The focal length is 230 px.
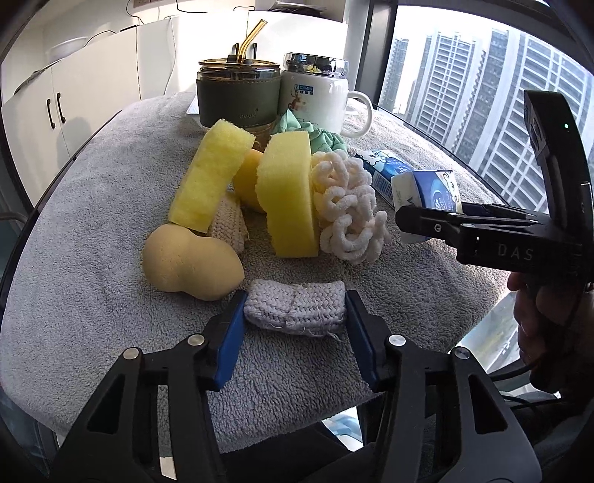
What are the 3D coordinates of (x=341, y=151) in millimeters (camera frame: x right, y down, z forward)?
(29, -53, 132)

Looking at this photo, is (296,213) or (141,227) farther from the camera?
(141,227)

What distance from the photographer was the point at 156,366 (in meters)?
0.061

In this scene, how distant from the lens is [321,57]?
0.593 ft

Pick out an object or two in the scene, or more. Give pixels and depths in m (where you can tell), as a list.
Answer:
- grey towel (93,207)
- cream loopy scrubber (349,207): 0.123 m
- small white knitted cloth (295,310): 0.107 m
- tan gourd-shaped sponge (189,264): 0.104 m

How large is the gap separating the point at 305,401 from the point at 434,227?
0.414 feet

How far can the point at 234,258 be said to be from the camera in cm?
12.1

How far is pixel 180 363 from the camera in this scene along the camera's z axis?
61 millimetres

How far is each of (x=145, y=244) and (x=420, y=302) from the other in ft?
0.574

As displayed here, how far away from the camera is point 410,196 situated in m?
0.147

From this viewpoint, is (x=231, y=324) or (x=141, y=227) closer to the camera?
(x=231, y=324)

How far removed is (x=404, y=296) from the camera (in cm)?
13.8

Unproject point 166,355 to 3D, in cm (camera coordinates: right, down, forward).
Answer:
(-4.8, 4.4, 6.7)

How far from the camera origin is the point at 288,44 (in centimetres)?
59.9

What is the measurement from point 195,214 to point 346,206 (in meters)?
0.084

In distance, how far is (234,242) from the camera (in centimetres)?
13.8

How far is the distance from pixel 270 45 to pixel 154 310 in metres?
0.858

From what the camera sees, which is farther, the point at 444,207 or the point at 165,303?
the point at 444,207
